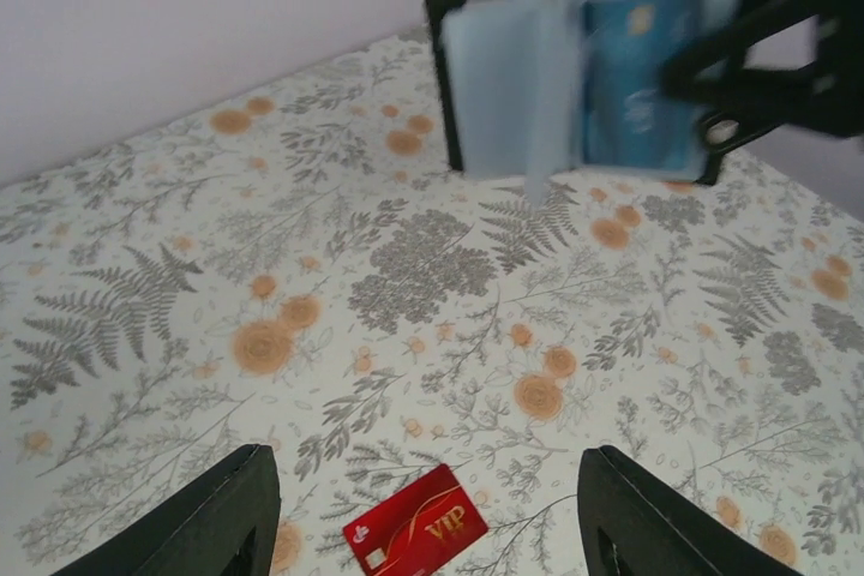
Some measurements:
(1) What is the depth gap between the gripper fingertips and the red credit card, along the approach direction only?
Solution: roughly 17.5 centimetres
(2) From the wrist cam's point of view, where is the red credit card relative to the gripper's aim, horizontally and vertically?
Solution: left by 0.2 centimetres and down by 21.9 centimetres
